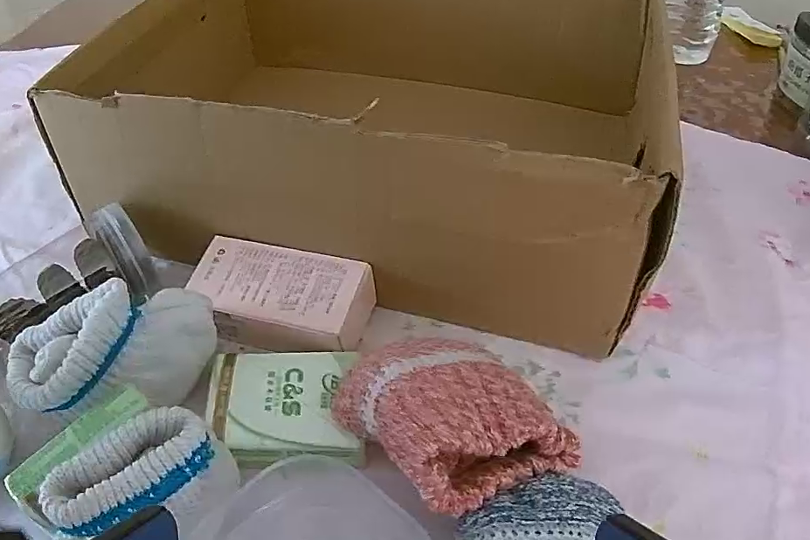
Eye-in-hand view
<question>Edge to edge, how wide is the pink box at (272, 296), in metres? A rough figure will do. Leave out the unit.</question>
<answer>0.05</answer>
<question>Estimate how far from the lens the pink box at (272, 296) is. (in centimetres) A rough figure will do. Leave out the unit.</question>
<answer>28</answer>
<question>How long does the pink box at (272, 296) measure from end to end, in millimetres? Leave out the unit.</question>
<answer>84</answer>
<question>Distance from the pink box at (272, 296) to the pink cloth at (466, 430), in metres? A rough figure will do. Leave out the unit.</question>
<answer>0.12</answer>
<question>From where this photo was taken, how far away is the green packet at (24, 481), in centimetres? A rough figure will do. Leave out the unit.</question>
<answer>21</answer>
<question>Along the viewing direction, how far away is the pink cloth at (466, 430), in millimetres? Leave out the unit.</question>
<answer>196</answer>
